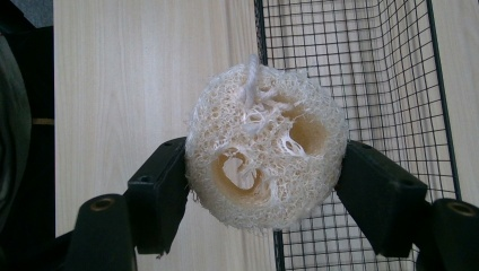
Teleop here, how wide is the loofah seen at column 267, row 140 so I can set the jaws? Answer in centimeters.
5.6 centimeters
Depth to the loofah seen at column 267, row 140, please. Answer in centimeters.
8.3 centimeters
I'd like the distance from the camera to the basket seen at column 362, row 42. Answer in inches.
11.3 inches
